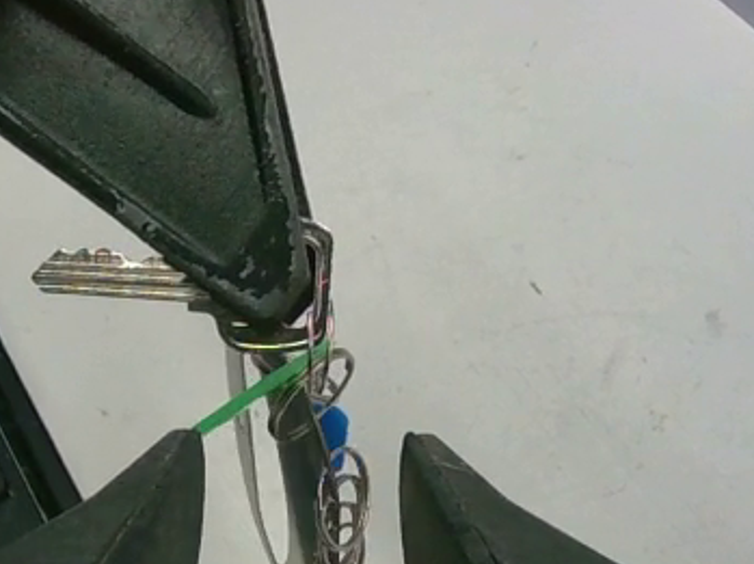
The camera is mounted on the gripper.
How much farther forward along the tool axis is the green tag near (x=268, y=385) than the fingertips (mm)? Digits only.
10

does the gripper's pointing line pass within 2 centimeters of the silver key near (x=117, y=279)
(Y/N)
N

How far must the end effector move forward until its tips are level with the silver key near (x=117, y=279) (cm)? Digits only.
2.2

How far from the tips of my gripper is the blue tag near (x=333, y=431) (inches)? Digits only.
0.6

